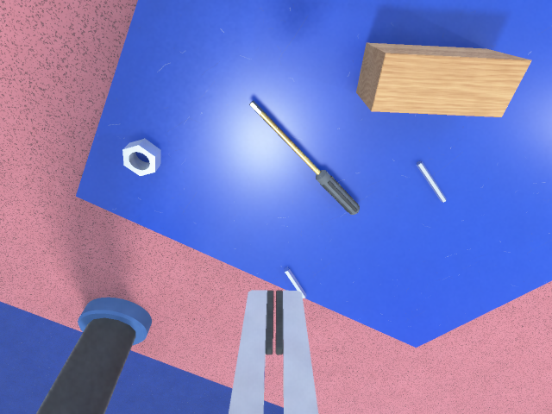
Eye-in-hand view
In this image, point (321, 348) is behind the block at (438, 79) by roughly 283 millimeters.
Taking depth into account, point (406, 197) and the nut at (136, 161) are 249 millimeters apart.
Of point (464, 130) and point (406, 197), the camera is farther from point (406, 197).
